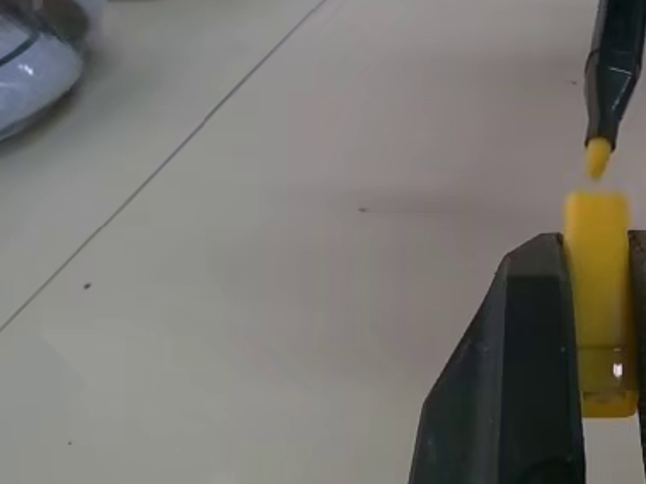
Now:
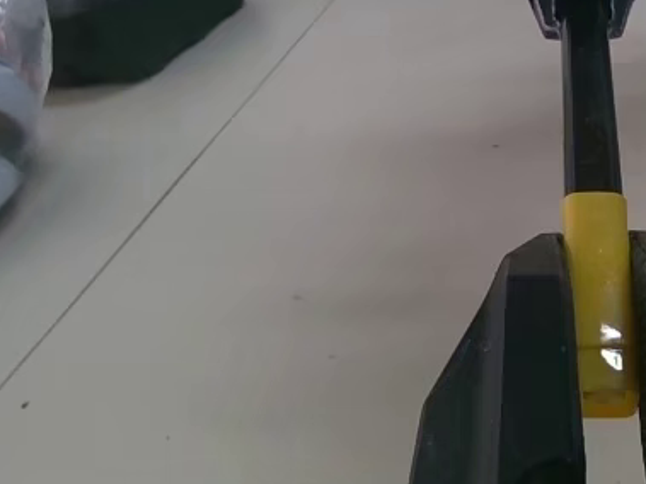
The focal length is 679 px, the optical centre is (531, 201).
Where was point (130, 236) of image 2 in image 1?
[190, 134]
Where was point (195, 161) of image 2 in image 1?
[257, 67]
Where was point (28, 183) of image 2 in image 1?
[88, 73]
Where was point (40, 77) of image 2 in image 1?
out of view
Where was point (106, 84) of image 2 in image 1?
out of view
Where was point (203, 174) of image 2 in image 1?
[266, 81]
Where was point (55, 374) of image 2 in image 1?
[116, 259]
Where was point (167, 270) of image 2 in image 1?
[229, 170]
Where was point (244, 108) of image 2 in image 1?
[308, 20]
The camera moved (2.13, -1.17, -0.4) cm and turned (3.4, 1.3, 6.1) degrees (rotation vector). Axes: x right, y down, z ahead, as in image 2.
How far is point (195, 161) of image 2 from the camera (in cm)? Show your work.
In image 1: (257, 67)
Lens distortion: small
Without the rotation = (257, 67) rotated by (-3.4, -1.3, -6.1) degrees = (231, 138)
Disparity in x = 231 - 195 = 36 px
Pixels from centre = 231 - 531 = -300 px
Depth = (focal length * move right - pixels from centre * move ahead) / disparity = (679 * 2.13 - (-300) * (-0.4)) / 36 = (1446.27 - 120) / 36 = 1326.27 / 36 = 36.8 cm
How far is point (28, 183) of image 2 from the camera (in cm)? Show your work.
In image 1: (88, 73)
Lens distortion: too large to triangulate
Depth: about 38.2 cm
